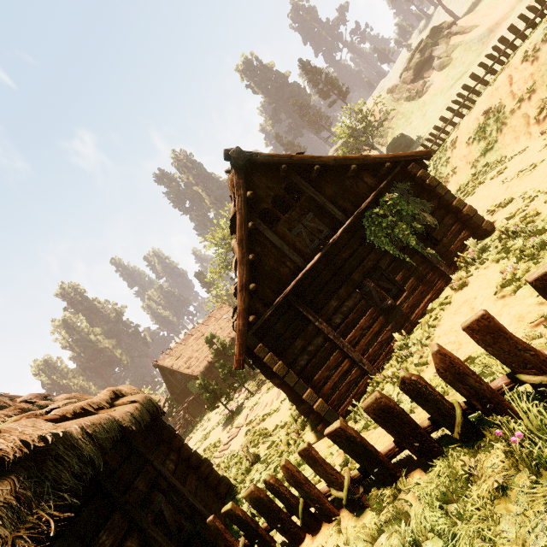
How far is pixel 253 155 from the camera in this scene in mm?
8633

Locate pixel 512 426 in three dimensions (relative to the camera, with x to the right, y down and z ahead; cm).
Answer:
(197, 126, 225)

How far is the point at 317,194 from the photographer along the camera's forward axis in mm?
9094

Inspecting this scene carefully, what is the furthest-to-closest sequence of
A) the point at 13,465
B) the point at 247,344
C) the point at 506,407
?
the point at 247,344, the point at 13,465, the point at 506,407

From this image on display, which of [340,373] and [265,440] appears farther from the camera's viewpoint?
[265,440]

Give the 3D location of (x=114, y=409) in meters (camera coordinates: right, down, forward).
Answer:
(-3.33, 2.84, 5.71)

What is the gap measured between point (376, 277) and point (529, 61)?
44.3ft

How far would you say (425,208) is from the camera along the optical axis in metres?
9.00

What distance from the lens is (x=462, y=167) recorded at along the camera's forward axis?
16219 mm

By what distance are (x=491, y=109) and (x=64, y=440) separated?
21157mm

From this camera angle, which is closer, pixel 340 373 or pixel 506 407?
pixel 506 407

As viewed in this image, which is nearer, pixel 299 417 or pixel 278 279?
pixel 278 279

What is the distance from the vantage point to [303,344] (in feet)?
26.2

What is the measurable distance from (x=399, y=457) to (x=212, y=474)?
671cm

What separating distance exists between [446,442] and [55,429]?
4703mm

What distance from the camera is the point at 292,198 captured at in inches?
456

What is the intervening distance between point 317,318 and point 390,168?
5487 mm

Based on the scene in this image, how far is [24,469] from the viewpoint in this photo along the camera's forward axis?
9.72 feet

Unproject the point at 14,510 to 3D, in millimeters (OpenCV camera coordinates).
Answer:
(-2489, 2283, 2633)

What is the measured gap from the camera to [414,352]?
734 cm

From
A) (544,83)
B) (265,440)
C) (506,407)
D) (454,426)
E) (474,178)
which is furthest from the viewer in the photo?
(474,178)

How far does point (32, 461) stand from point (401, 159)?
35.7ft

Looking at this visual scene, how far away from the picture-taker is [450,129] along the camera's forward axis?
84.1ft
